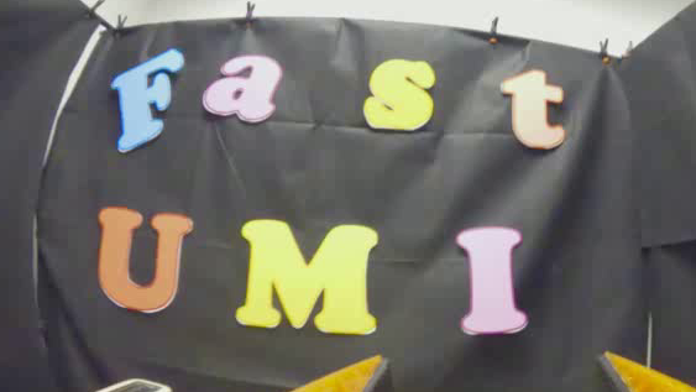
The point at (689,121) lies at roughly 71 cm from the camera.
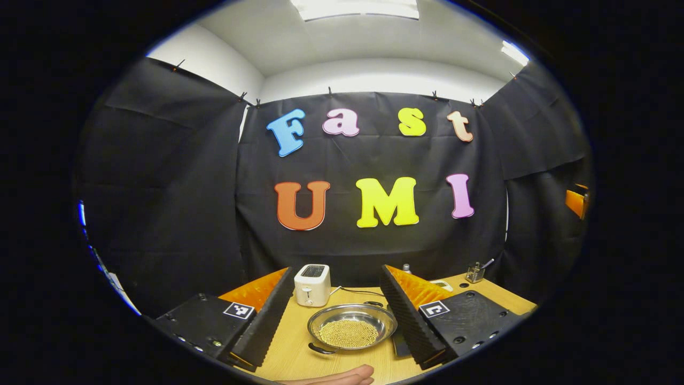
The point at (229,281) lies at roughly 69 cm from the camera.
